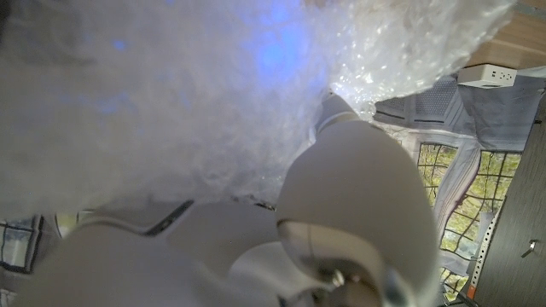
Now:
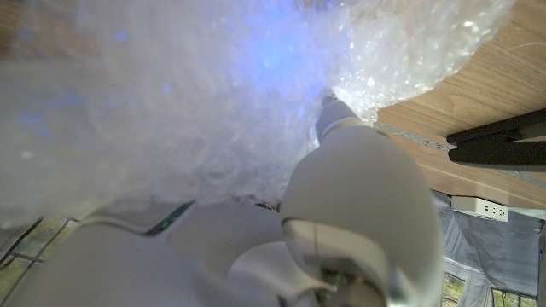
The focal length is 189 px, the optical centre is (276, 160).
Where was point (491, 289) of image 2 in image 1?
[481, 151]
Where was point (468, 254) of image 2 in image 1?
[465, 124]
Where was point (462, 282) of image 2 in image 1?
[455, 149]
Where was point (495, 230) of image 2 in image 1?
[497, 98]
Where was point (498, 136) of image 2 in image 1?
out of view
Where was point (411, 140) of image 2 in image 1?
out of view
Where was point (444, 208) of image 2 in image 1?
[450, 83]
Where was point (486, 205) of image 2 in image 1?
[494, 70]
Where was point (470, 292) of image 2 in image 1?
[461, 156]
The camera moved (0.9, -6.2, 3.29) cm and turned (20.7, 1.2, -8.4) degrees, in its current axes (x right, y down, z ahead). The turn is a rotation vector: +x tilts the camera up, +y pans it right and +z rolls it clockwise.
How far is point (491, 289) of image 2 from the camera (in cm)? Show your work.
In image 1: (481, 151)
Lens distortion: small, but non-square pixels can throw off triangulation
Estimated depth ~ 59.9 cm
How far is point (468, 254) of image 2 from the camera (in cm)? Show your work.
In image 1: (465, 124)
Lens distortion: small, but non-square pixels can throw off triangulation
Estimated depth ~ 61.2 cm
